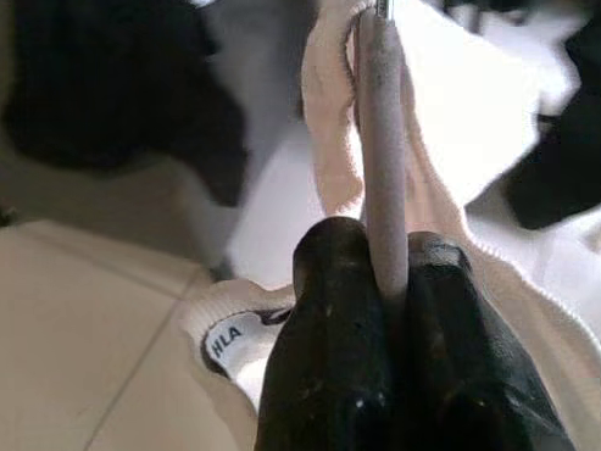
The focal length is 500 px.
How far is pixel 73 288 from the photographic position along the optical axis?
0.923 m

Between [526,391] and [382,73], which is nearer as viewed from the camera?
[526,391]

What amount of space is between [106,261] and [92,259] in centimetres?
3.1

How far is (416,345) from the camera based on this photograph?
0.064 meters

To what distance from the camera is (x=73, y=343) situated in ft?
2.861

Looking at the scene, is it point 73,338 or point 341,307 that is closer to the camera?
point 341,307

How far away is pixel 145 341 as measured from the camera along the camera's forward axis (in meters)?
0.855

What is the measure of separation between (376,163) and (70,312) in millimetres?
941

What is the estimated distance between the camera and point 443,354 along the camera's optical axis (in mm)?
60

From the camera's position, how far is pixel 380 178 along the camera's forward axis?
7.4 centimetres

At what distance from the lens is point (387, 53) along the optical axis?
8.0cm

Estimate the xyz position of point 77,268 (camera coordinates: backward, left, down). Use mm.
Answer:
(-943, 416, 81)

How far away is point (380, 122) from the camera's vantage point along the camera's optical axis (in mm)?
76

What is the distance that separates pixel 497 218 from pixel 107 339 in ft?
2.358

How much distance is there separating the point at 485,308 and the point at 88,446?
87.5 cm

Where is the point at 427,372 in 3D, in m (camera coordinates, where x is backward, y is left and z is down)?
(-0.060, -0.016, 0.018)

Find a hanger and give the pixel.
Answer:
(382, 117)
